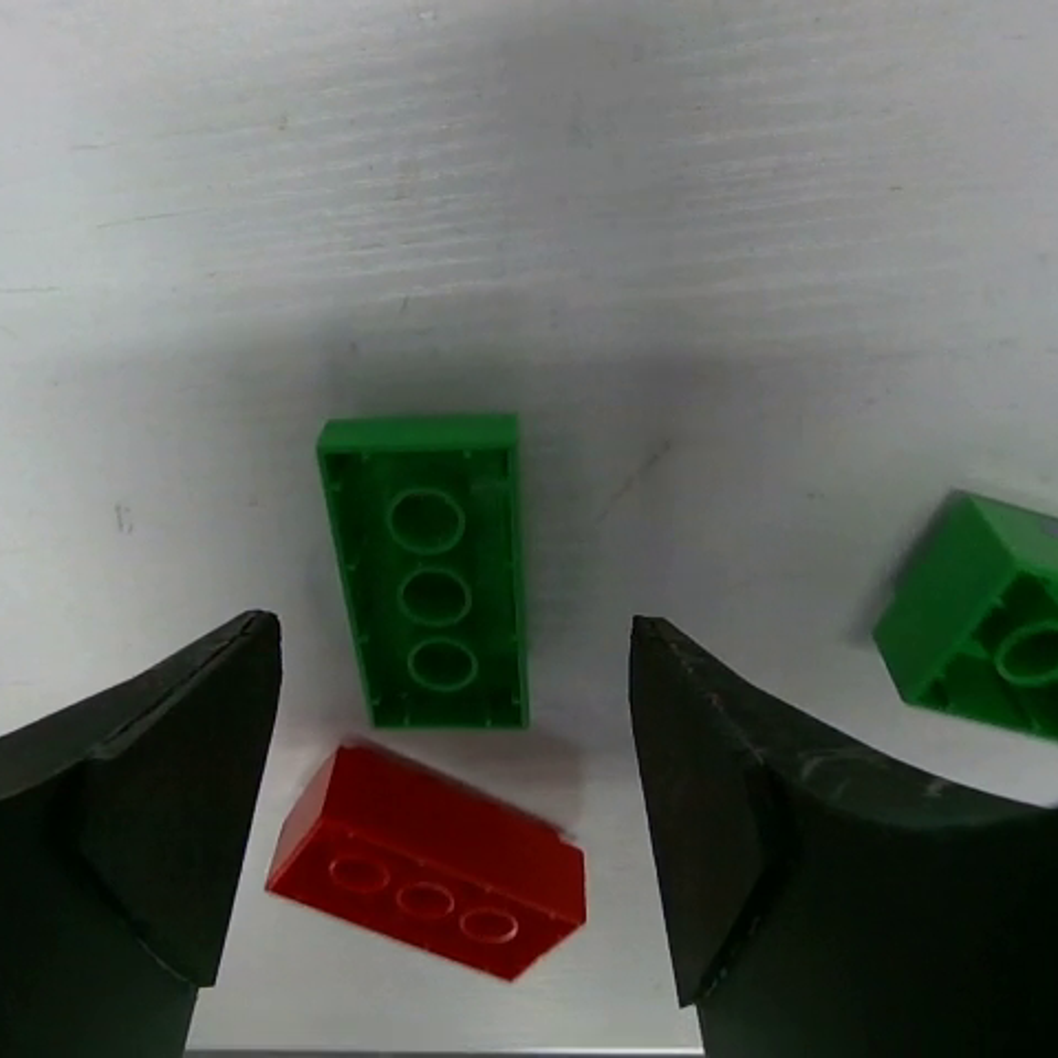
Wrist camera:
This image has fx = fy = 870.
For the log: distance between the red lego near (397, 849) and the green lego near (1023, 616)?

Roughly 12.2 cm.

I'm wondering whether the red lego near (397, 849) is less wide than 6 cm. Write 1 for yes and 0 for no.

1

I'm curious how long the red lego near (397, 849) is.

Roughly 6.7 cm.

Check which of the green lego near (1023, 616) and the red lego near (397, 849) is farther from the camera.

The red lego.

